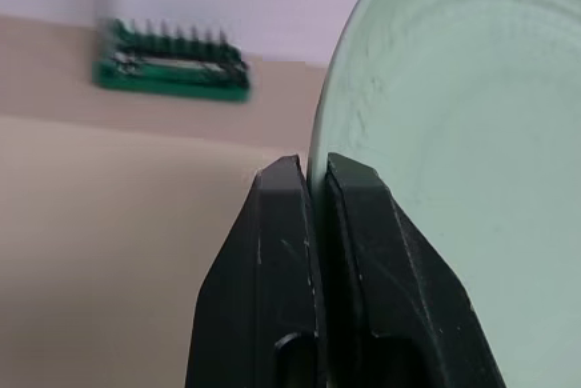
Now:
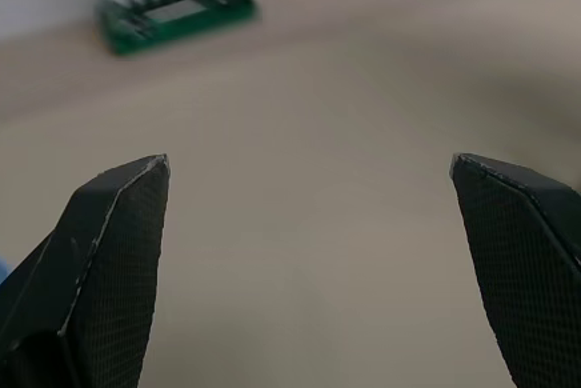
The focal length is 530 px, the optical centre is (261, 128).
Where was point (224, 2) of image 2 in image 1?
[222, 75]
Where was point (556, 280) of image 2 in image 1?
on the gripper
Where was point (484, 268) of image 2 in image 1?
on the gripper
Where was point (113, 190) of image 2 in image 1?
on the gripper
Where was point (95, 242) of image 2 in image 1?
on the gripper
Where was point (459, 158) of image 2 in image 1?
on the gripper
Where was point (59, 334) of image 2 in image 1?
on the gripper
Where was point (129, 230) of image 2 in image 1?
on the gripper
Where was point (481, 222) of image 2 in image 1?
on the gripper
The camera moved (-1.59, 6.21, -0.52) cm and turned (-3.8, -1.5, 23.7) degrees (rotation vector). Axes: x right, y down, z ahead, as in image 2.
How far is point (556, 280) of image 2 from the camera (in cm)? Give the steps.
In image 1: it moves with the camera, so can't triangulate
Depth ≈ 6.7 cm
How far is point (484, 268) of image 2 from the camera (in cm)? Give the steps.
In image 1: it moves with the camera, so can't triangulate
Depth ≈ 8.9 cm
